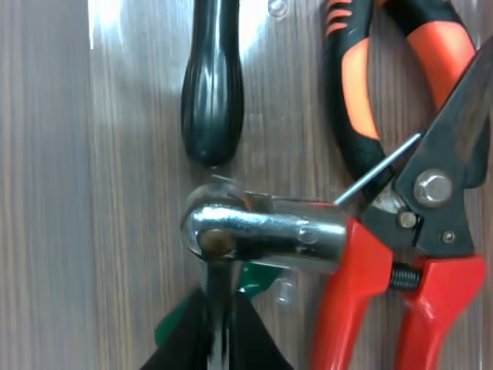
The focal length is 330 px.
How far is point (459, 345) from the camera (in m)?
0.141
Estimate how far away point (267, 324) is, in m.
0.143
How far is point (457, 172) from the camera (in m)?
0.115
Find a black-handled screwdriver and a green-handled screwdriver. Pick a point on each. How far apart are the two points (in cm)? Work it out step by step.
Black-handled screwdriver: pixel (212, 93), depth: about 11.9 cm
Green-handled screwdriver: pixel (254, 280), depth: about 12.7 cm
Offset across the image: about 7.1 cm
Depth offset = 12.7 - 11.9 = 0.8 cm
Straight-line distance = sqrt(offset across the image^2 + depth offset^2) = sqrt(7.1^2 + 0.8^2) = 7.1 cm
